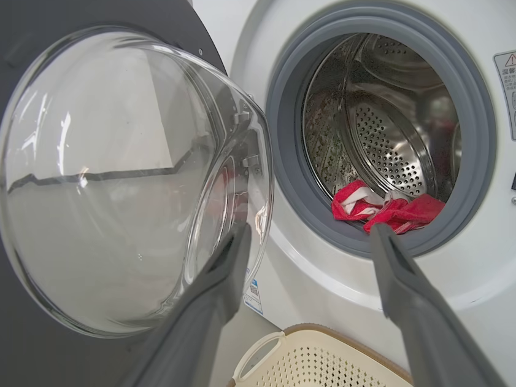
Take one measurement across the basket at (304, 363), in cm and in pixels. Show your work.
True span ≈ 25.6 cm
Edges: (238, 363), (395, 363)
Apparent span = 395 - 238 = 157 px
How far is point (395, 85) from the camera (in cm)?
71.0
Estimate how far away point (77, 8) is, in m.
0.223
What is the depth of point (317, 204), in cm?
55.1
